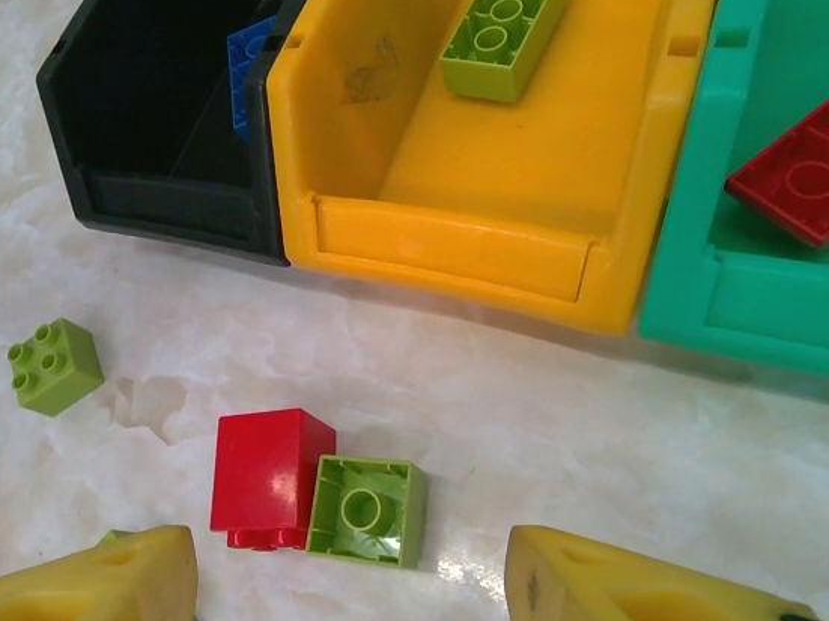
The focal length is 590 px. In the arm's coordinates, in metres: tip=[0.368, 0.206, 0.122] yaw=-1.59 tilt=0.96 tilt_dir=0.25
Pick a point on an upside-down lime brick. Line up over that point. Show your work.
Upside-down lime brick: at (369, 510)
Going straight down, the gripper lands at: (475, 589)
Gap right in the picture: about -0.029 m
Gap up in the picture: about 0.023 m
Picture right, in the arm's axes = (cos(yaw), sin(yaw)) = (cos(-1.59), sin(-1.59)) = (-0.019, -1.000)
Picture up, in the arm's axes = (-sin(yaw), cos(yaw)) = (1.000, -0.019)
Move = gap right * picture right + gap up * picture up = -0.029 * (-0.019, -1.000) + 0.023 * (1.000, -0.019) = (0.024, 0.029) m
Target = tip + move = (0.368, 0.206) + (0.024, 0.029) = (0.392, 0.235) m
Length of the move = sqrt(0.024^2 + 0.029^2) = 0.038 m
Lined up to begin with (within 0.02 m)? 0.038 >= 0.02, so no
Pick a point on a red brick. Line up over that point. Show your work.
Red brick: at (784, 184)
Going straight down, the gripper lands at: (475, 589)
Gap right in the picture: about 0.108 m
Gap up in the picture: about 0.106 m
Picture right, in the arm's axes = (cos(yaw), sin(yaw)) = (cos(-1.59), sin(-1.59)) = (-0.019, -1.000)
Picture up, in the arm's axes = (-sin(yaw), cos(yaw)) = (1.000, -0.019)
Move = gap right * picture right + gap up * picture up = 0.108 * (-0.019, -1.000) + 0.106 * (1.000, -0.019) = (0.104, -0.110) m
Target = tip + move = (0.368, 0.206) + (0.104, -0.110) = (0.472, 0.096) m
Length of the move = sqrt(0.104^2 + (-0.110)^2) = 0.151 m
Lined up to begin with (within 0.02 m)? 0.151 >= 0.02, so no
